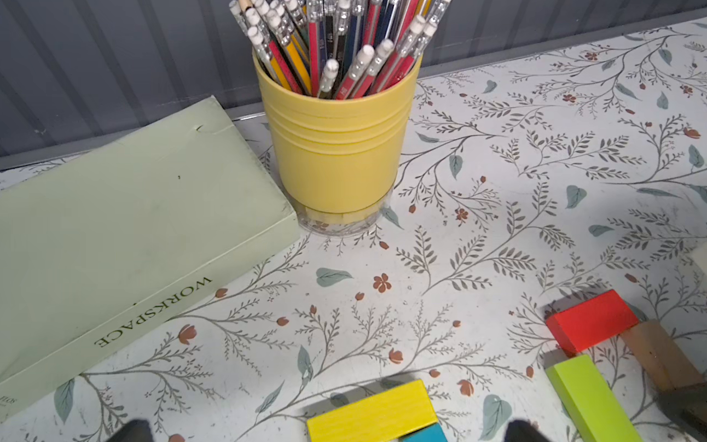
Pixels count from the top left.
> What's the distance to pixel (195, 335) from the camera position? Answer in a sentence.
The range from the camera to pixel (195, 335) is 29.9 cm.
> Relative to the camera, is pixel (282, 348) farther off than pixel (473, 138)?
no
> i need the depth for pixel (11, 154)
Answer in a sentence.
Relative to the camera, pixel (11, 154) sits at a depth of 42.4 cm.
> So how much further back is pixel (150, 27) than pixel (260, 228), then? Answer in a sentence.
Relative to the camera, pixel (150, 27) is deeper than pixel (260, 228) by 6.7 cm.
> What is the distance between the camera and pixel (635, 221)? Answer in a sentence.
From where the picture was taken, pixel (635, 221) is about 37.6 cm away.
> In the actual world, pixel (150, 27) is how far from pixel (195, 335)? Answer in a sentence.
The distance separating pixel (150, 27) and pixel (195, 335) is roughly 30.4 cm.
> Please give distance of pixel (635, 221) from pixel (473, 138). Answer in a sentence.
Going straight from pixel (635, 221) to pixel (473, 138) covers 17.0 cm.
